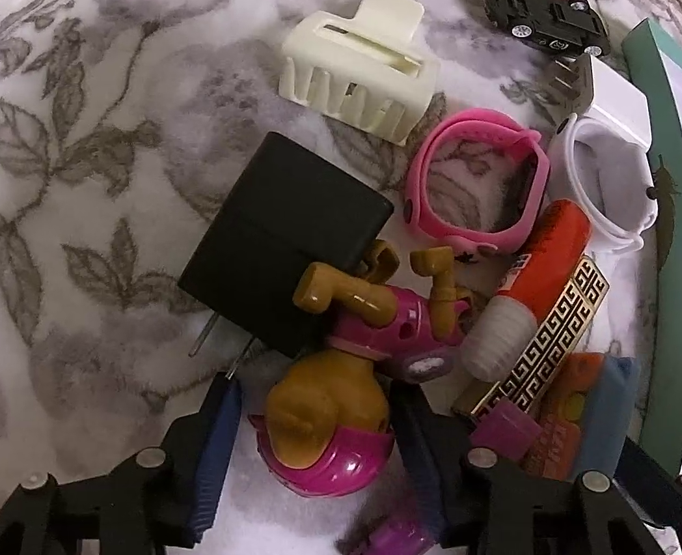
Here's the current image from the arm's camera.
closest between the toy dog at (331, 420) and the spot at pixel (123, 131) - The toy dog at (331, 420)
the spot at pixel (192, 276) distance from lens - 0.102 meters
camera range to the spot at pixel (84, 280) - 0.117 meters
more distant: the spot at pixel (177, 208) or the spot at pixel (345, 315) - The spot at pixel (177, 208)
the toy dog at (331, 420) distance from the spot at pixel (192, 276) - 0.052 meters
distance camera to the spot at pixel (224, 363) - 0.122 meters
